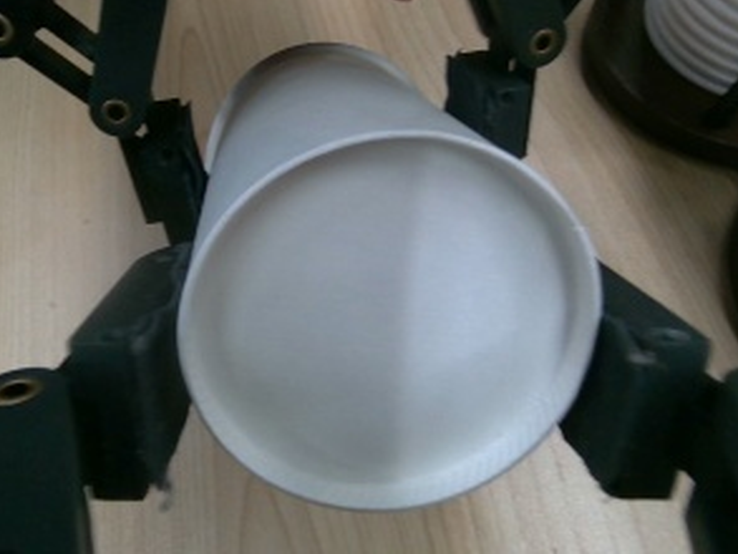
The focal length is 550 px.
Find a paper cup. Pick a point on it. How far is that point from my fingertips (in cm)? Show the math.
Where the fingertips would meet: at (359, 283), depth ≈ 11.2 cm
Paper cup: at (389, 303), depth ≈ 6.8 cm
Forward = object depth - fingertip depth = 6.8 - 11.2 = -4.4 cm
Right of the fingertips ≈ 0.0 cm
Down from the fingertips ≈ 0.0 cm
Total distance = √(forward² + right² + down²) = √((-4.4)² + 0.0² + 0.0²) = 4.4 cm
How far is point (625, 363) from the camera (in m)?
0.068
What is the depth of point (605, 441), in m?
0.072
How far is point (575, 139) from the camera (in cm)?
19.5
